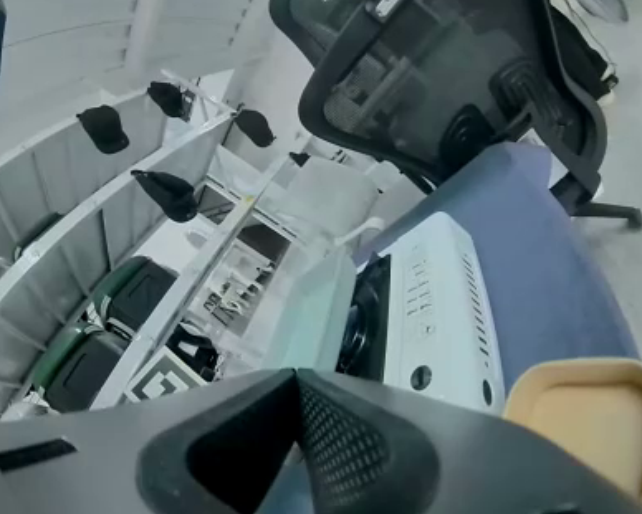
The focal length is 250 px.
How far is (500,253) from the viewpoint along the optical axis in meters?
0.276

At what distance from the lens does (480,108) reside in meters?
0.423

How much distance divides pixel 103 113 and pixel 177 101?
0.438 m

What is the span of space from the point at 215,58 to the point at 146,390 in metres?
4.111

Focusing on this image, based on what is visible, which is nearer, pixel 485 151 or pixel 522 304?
pixel 522 304

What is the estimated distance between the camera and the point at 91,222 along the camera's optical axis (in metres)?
0.704

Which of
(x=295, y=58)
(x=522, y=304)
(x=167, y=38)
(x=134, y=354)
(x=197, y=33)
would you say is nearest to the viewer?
(x=522, y=304)

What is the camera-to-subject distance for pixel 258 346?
3.030 ft

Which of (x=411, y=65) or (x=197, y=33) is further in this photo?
(x=197, y=33)

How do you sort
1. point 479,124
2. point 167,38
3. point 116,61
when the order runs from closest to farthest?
point 479,124
point 116,61
point 167,38

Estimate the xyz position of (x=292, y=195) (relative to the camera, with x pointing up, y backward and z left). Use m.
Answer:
(0.313, -1.247, 0.146)

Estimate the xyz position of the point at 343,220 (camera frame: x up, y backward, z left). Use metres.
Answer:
(0.177, -1.210, -0.110)

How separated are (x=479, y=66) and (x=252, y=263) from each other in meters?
3.840

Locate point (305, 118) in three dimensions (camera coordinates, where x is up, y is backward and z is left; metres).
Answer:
(0.246, -0.407, 0.025)

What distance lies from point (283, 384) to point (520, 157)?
462 mm

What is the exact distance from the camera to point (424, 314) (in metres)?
0.242

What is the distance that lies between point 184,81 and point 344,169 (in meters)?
1.121

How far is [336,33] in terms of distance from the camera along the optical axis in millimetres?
321

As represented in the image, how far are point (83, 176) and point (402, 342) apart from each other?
162.3 centimetres

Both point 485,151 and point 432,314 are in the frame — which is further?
point 485,151

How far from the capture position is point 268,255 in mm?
4102

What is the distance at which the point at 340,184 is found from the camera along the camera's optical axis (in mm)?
1305

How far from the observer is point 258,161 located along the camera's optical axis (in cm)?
412.7
